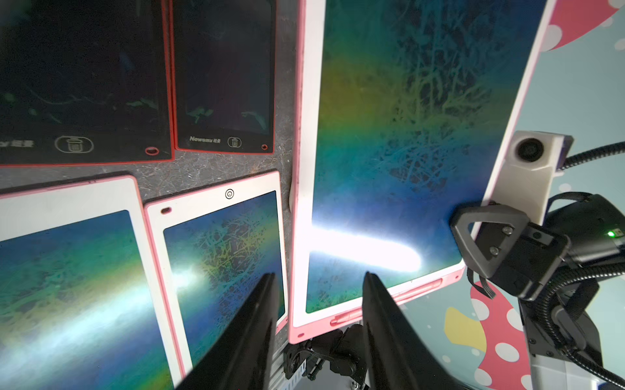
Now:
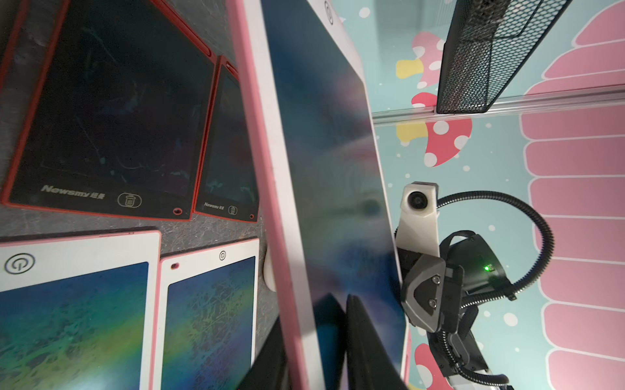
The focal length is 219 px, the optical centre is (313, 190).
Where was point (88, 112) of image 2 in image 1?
out of view
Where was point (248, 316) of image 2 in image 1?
[274, 249]
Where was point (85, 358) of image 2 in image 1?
[84, 299]
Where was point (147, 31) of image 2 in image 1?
out of view
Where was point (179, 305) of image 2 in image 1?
[184, 246]
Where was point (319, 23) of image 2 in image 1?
out of view
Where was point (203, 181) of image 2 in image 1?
[181, 110]
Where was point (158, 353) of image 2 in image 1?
[169, 288]
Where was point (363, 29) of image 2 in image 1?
out of view
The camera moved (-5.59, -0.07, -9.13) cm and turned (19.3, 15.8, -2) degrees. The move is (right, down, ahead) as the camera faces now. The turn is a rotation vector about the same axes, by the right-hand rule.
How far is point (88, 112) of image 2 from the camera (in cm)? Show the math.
In image 1: out of view, so can't triangulate
Depth ~ 18.2 cm
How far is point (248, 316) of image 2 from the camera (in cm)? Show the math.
In image 1: (274, 249)
Lens distortion: small, but non-square pixels can throw off triangulation
Depth ~ 40.0 cm
